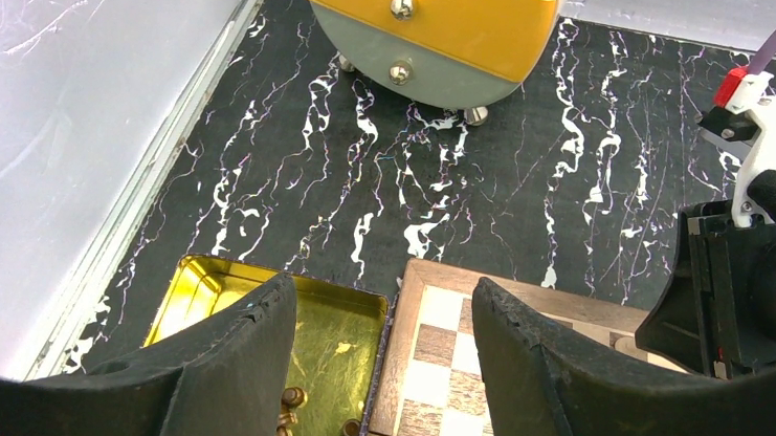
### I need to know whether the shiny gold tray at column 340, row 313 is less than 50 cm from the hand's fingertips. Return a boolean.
true

